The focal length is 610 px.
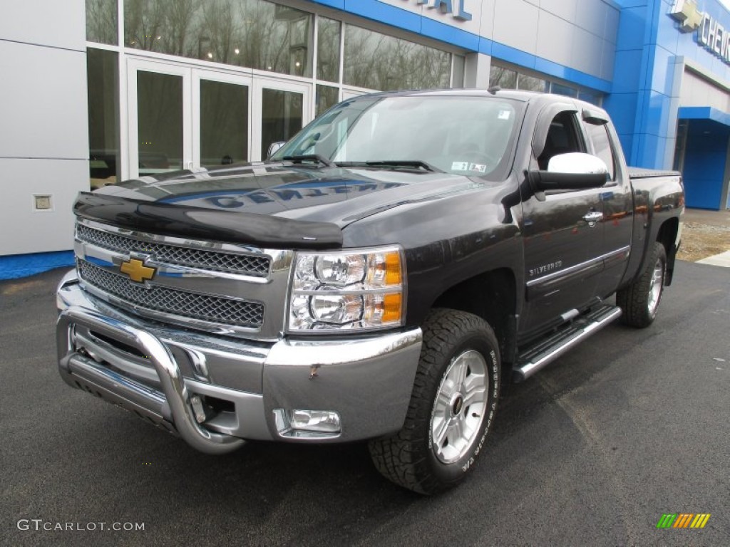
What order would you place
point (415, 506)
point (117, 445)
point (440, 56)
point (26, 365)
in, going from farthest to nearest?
point (440, 56) → point (26, 365) → point (117, 445) → point (415, 506)

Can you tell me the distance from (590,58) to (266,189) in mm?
18607

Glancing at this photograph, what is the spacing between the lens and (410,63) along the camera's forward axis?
41.9 ft

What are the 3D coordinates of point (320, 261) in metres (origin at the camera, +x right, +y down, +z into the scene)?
(-0.16, -0.05, 2.24)

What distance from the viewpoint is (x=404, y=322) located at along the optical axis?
94.2 inches

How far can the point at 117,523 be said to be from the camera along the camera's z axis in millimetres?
2609

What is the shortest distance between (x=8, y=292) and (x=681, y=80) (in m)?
21.6

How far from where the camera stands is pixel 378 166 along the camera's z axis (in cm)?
349

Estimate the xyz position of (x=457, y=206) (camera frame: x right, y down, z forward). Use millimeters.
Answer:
(418, -302, 2773)

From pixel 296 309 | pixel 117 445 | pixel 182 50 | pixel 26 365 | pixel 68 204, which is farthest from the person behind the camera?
pixel 182 50

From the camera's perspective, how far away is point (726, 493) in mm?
3033

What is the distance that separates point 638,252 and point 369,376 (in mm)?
3722

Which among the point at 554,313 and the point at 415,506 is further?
the point at 554,313

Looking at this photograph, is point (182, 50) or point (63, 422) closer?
point (63, 422)

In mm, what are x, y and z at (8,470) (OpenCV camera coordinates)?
(-1741, 963, 2996)

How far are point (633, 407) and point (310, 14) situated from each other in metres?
8.75

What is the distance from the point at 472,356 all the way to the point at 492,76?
13.5 meters

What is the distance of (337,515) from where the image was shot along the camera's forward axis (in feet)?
8.87

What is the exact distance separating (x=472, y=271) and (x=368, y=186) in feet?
2.02

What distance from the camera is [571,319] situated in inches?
169

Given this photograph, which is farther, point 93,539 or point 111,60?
point 111,60

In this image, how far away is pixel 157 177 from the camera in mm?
3135

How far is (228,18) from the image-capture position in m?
9.41
